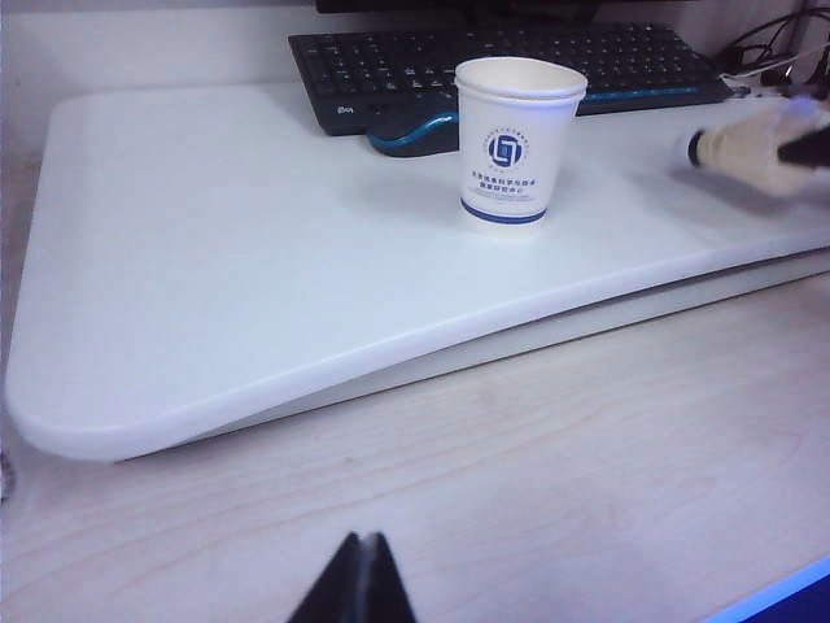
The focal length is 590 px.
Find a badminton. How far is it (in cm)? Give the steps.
Pixel: (751, 136)
Edges: (755, 115), (782, 195)
Apparent span = √((782 - 755)² + (195 - 115)²) = 84 px
Physical span ≈ 5.5 cm
Depth = focal length · physical span / apparent span = 590 · 5.5 / 84 = 38.6 cm
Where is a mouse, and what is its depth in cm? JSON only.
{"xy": [413, 130], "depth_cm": 45.8}
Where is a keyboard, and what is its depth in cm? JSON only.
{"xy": [391, 59], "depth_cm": 53.5}
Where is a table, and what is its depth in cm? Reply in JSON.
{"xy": [235, 273], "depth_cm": 30.8}
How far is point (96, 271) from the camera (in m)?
0.300
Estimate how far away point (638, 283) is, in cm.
34.4
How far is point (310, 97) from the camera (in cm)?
49.1
